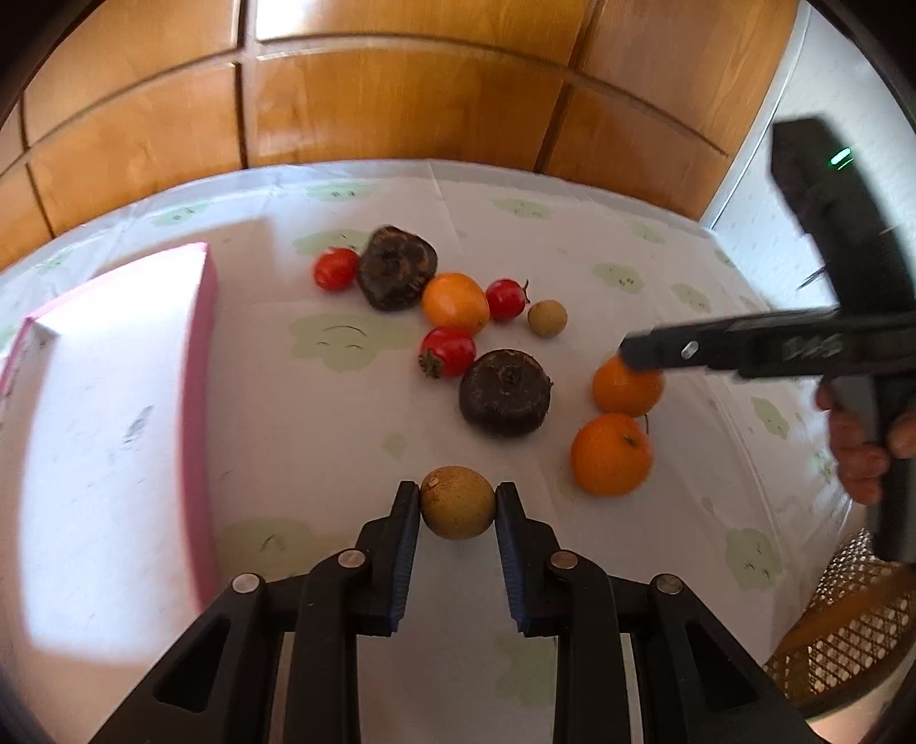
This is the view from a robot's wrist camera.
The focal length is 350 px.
[request] what is distance between the small brown fruit at (458, 502) and the tablecloth at (321, 423)
[reply] 3.3in
[request] So how far away from us is the pink tray at (197, 366) in this picture?
[reply] 5.4in
[request] Teleop here, how wide is the small brown fruit at (458, 502) so I can set the jaws?
[reply] 0.9in
[request] How far away does the small brown fruit at (458, 502) sit from the point where this was shot?
[reply] 4.0in
